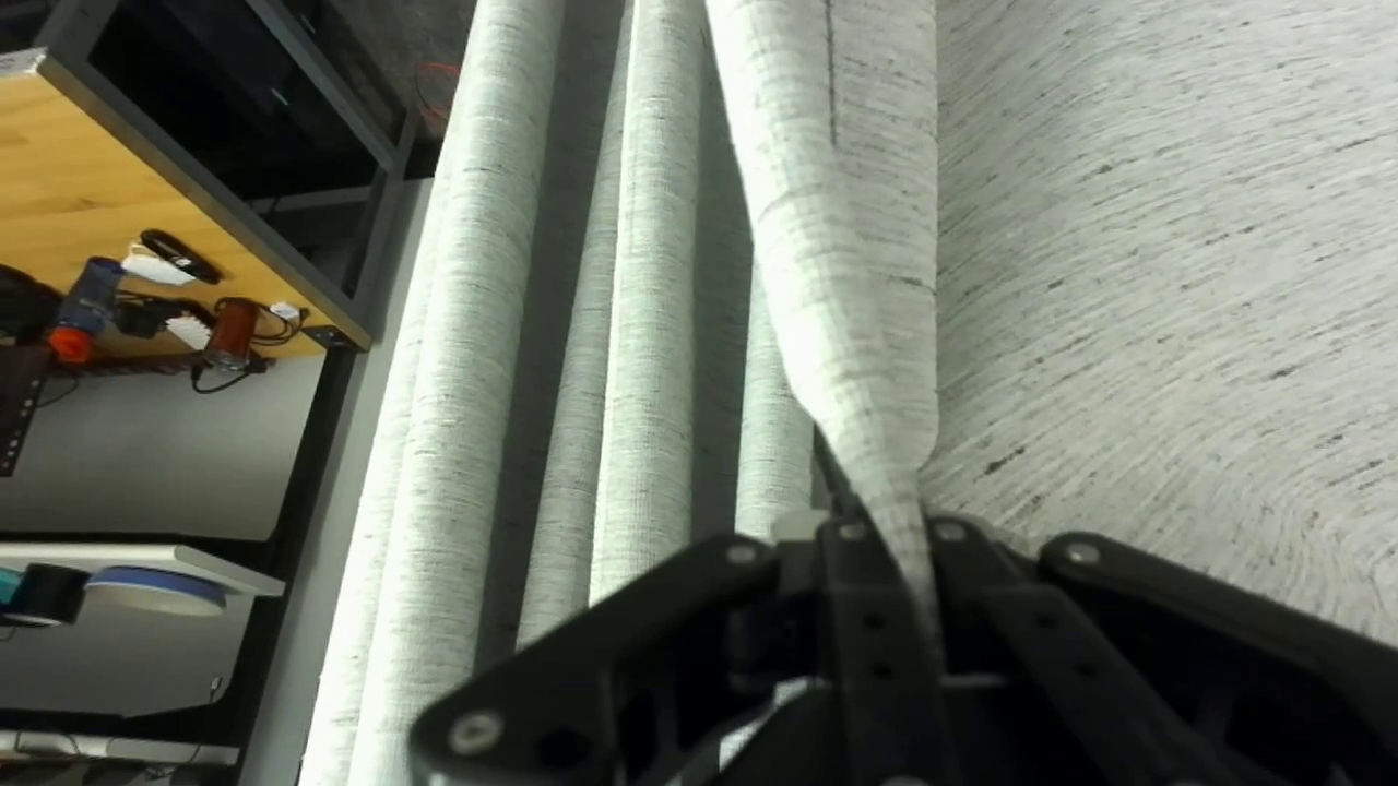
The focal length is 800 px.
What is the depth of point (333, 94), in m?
1.709
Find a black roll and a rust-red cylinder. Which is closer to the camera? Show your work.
Black roll: pixel (49, 592), depth ~ 139.2 cm
Rust-red cylinder: pixel (232, 332), depth ~ 160.4 cm
Depths: 139.2 < 160.4
Closer: black roll
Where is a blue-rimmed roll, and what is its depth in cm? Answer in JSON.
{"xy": [165, 594], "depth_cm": 134.6}
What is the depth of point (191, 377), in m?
1.727
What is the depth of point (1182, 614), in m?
0.106
